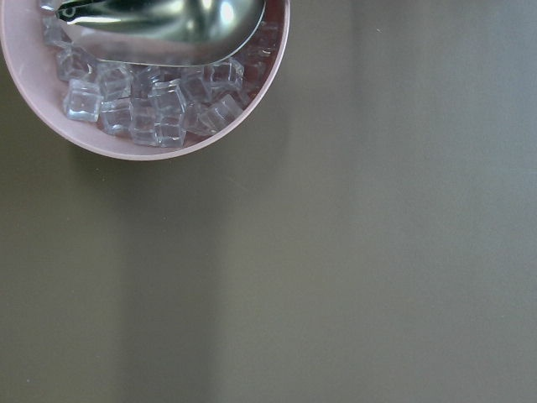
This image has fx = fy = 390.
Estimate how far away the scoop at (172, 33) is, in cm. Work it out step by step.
Real span ≈ 13.6 cm
Edges: (66, 33), (252, 33)
Span in pixels = 252 − 66 = 186 px
Distance = focal length × real span / span in pixels = 390 × 13.6 / 186 = 28.5 cm
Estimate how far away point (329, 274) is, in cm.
36.2
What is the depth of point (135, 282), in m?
0.36
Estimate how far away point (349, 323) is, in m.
0.36
